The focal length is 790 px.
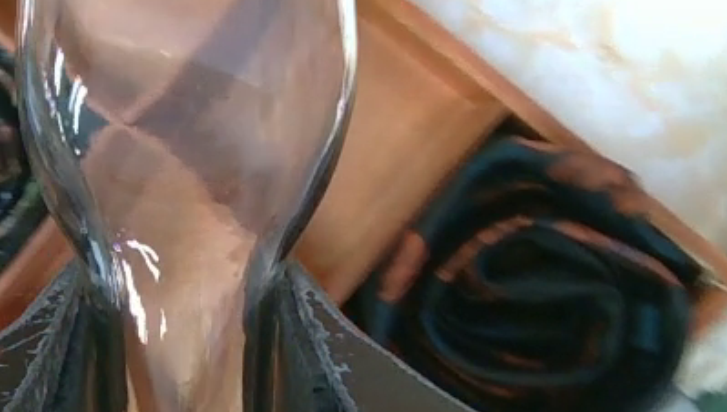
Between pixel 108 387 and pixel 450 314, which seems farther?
pixel 450 314

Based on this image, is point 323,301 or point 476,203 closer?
point 323,301

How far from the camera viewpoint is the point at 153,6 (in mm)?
130

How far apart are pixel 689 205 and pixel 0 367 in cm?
26.2

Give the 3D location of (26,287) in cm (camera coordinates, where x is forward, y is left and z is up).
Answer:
(24.6, 11.1, -2.7)

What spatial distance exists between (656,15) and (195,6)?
20.8cm

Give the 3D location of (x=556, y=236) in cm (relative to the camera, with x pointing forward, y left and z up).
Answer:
(23.5, -5.2, -0.8)

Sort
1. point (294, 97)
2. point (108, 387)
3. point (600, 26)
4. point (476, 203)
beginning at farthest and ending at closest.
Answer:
1. point (600, 26)
2. point (476, 203)
3. point (294, 97)
4. point (108, 387)

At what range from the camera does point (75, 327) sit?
10.5 cm

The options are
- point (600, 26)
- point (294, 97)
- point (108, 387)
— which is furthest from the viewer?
point (600, 26)

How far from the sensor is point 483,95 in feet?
0.84

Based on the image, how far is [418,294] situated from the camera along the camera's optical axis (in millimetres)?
229

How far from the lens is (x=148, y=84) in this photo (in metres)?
0.13

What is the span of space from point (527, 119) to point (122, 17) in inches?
5.76

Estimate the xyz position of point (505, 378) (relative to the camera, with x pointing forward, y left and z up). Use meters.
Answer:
(0.252, -0.041, -0.052)

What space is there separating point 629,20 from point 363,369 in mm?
231

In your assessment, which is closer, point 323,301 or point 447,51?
point 323,301

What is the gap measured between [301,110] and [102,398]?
5.8 centimetres

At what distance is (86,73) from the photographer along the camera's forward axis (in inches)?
5.05

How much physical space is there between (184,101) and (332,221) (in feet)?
0.52

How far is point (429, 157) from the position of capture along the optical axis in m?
0.28

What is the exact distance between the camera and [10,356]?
0.300 ft

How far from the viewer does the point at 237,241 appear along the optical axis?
12.9cm
